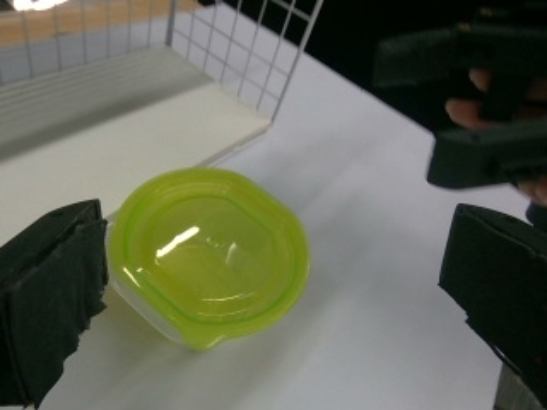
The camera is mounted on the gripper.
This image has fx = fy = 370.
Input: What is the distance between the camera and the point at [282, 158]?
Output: Estimated at 0.364 m.
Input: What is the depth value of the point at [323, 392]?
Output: About 0.227 m from the camera.
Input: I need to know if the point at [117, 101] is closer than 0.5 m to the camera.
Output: Yes.
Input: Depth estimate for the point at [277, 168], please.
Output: Approximately 0.351 m.
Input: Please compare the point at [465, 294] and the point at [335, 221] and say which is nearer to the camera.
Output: The point at [465, 294], it seems.
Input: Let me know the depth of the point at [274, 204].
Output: 0.226 m from the camera.
